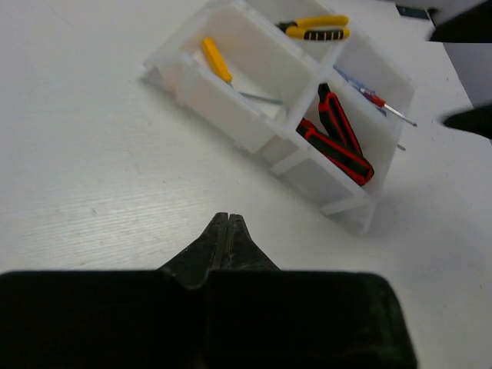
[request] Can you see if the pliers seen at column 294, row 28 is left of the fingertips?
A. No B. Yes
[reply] A
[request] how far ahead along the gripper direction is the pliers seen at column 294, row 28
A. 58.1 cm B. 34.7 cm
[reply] B
